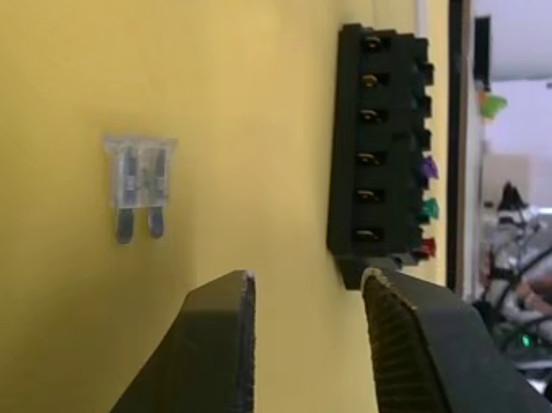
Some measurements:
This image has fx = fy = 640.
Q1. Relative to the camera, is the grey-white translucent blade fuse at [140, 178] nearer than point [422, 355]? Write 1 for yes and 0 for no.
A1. 0

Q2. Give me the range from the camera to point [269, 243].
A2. 18.1 cm.

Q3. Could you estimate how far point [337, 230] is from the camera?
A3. 24.2 cm.

